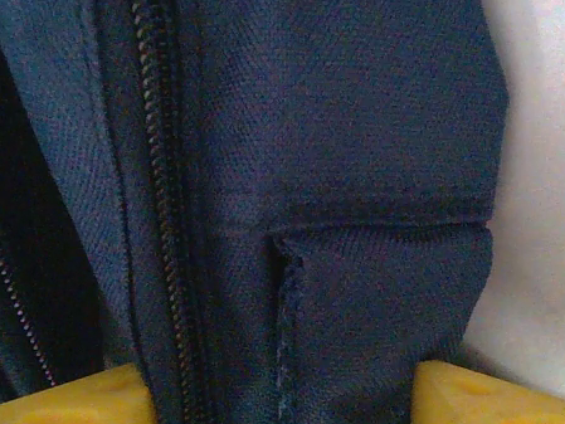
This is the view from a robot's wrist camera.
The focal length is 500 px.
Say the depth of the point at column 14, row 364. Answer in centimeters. It's 9.8 centimeters away.
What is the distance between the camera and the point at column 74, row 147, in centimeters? It's roughly 6.6 centimeters from the lens.
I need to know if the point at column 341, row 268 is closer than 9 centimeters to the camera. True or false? True
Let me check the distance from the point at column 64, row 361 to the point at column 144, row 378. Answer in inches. Roughly 1.4 inches.
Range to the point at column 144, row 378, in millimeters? Roughly 79 millimeters.
